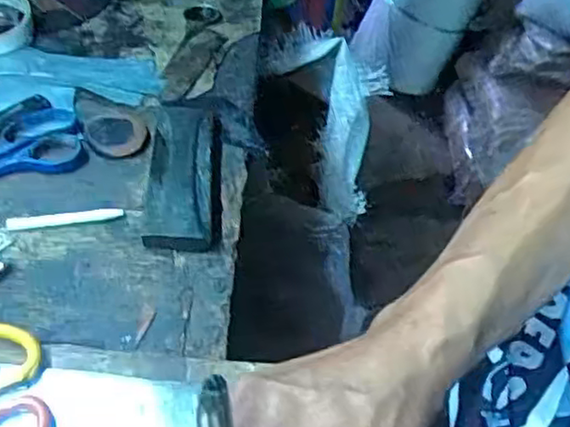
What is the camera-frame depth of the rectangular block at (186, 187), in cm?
55.9
